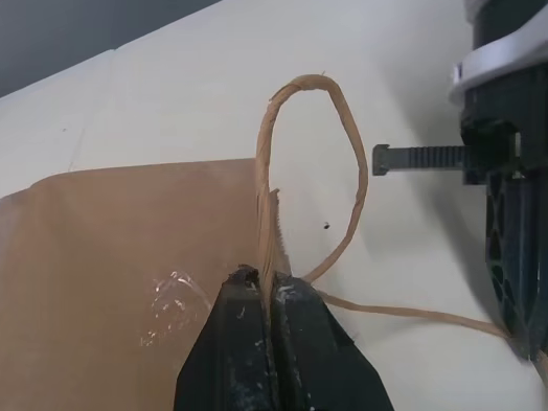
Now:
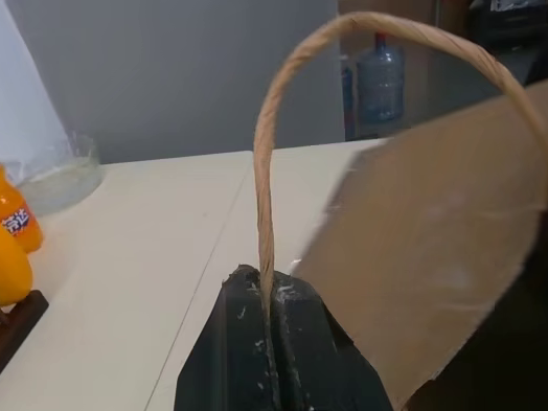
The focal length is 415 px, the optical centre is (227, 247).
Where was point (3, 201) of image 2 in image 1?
out of view
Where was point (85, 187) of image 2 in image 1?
out of view
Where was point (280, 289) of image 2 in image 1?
on the gripper
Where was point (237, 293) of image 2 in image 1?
on the gripper
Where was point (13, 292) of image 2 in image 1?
out of view
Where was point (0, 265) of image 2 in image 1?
out of view
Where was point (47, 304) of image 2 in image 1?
out of view
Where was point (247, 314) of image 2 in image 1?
on the gripper
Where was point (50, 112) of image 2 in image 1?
out of view
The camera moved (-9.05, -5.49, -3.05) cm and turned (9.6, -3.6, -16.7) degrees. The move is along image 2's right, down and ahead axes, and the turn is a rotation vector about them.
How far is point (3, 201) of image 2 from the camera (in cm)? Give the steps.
Same point in image 1: out of view, so can't triangulate
Estimated depth ≈ 48.9 cm
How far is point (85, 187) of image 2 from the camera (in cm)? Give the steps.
Same point in image 1: out of view, so can't triangulate
Estimated depth ≈ 63.3 cm
